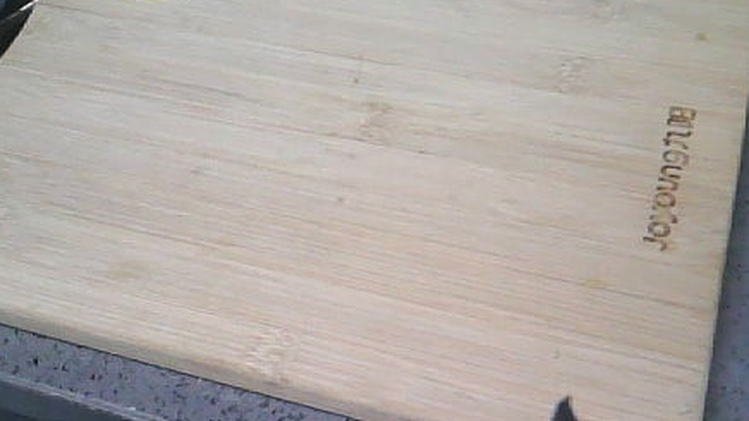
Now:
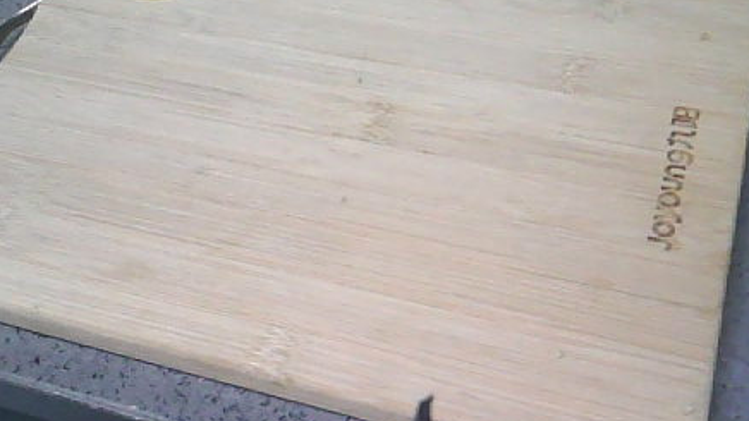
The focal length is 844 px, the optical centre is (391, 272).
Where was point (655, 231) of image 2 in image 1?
[650, 231]
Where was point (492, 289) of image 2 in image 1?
[488, 290]
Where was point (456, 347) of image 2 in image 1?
[452, 348]
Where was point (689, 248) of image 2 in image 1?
[684, 248]
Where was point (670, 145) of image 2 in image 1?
[666, 145]
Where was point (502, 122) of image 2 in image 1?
[499, 123]
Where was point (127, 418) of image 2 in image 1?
[125, 419]
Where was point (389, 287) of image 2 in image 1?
[385, 288]
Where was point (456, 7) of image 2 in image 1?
[453, 7]
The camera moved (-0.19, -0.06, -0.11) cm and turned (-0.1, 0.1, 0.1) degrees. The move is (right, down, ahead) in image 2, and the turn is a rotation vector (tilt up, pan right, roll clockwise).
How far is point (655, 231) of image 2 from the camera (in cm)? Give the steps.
In image 1: (650, 231)
Lens distortion: small
Corrected for the turn = (650, 231) rotated by (0.1, -0.1, -0.1) degrees = (648, 229)
Disparity in x = 648 - 655 = -7 px, too small to triangulate
Estimated depth ~ 30.6 cm
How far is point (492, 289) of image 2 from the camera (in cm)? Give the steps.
In image 1: (488, 290)
Lens distortion: small
Corrected for the turn = (488, 290) rotated by (0.1, -0.1, -0.1) degrees = (487, 288)
Disparity in x = 487 - 492 = -5 px, too small to triangulate
Estimated depth ~ 29.9 cm
